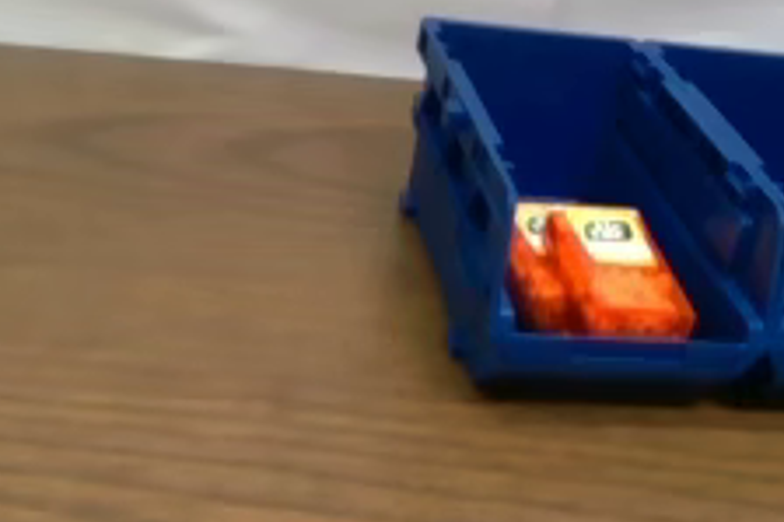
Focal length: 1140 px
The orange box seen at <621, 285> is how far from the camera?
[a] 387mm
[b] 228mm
a
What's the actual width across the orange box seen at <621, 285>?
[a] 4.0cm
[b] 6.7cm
a
